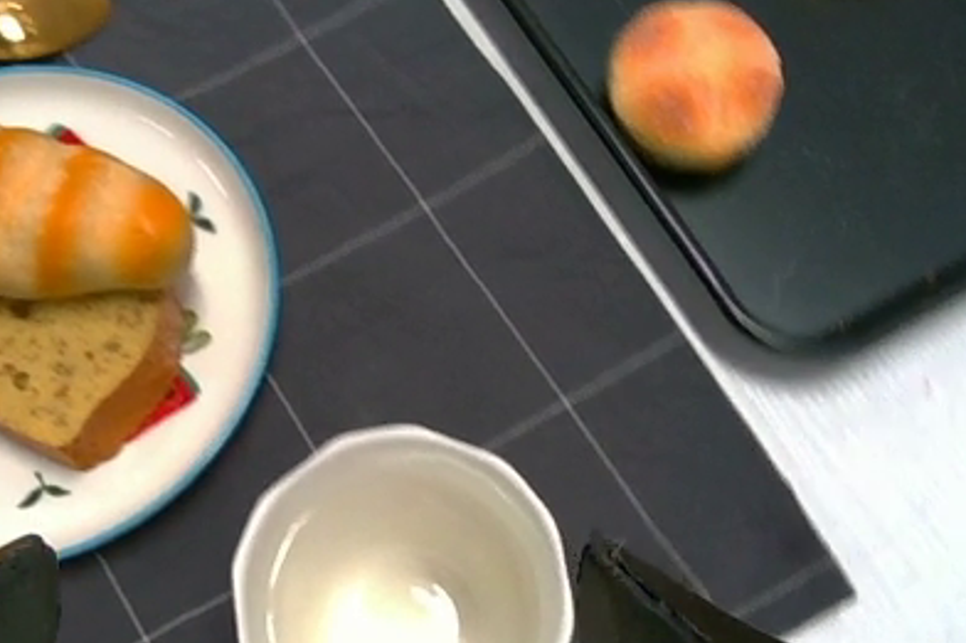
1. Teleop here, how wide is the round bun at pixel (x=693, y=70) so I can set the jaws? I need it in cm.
6.9 cm
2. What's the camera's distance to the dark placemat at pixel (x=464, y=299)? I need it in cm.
37.2 cm
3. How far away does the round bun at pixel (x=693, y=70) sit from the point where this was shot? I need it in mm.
355 mm
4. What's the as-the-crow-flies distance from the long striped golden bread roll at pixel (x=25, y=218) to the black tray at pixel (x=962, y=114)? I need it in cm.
36.3 cm
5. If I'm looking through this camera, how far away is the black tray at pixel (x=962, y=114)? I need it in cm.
38.3 cm
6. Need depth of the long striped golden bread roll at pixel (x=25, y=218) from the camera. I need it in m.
0.319 m
